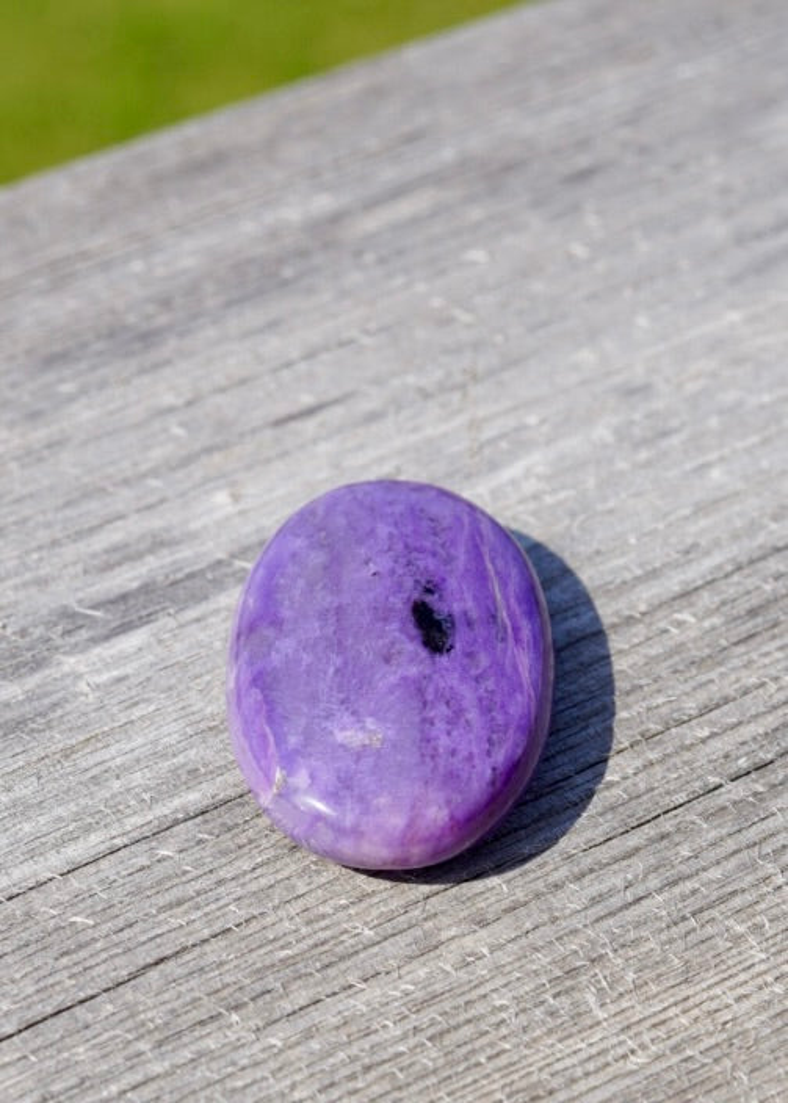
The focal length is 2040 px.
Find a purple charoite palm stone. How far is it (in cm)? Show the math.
Location: (390, 676)
Endpoints: (378, 867), (400, 484)
Span in the image = sqrt((400 - 378)^2 + (867 - 484)^2) = 384 px
Actual span ≈ 4.0 cm
Depth = focal length * actual span / span in the image = 2040 * 4.0 / 384 = 21.2 cm
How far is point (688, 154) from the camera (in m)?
0.286
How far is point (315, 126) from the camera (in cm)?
29.3
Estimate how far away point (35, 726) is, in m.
0.228
